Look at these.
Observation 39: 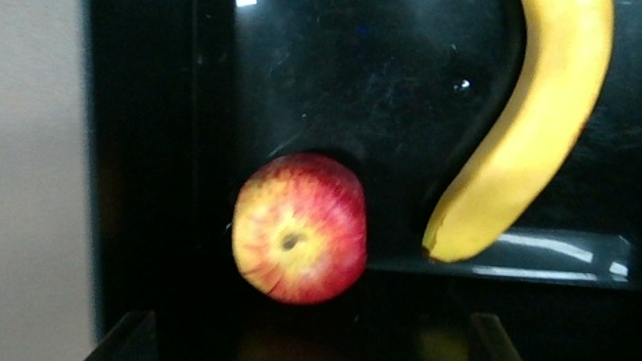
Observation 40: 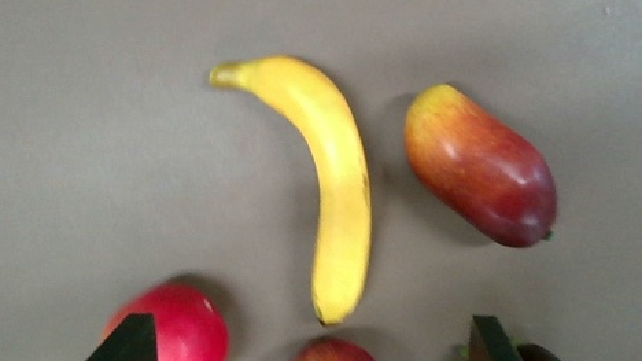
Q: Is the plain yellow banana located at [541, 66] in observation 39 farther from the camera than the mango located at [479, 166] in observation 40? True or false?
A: False.
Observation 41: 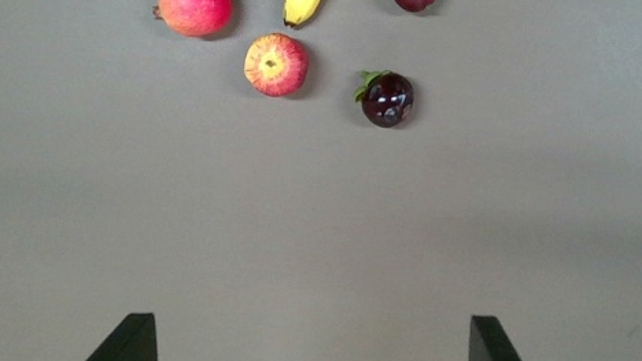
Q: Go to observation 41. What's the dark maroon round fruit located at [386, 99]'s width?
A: ~0.060 m.
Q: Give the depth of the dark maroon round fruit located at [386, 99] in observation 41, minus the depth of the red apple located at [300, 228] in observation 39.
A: 0.332 m.
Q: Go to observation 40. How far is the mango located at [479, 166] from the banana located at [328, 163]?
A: ~0.093 m.
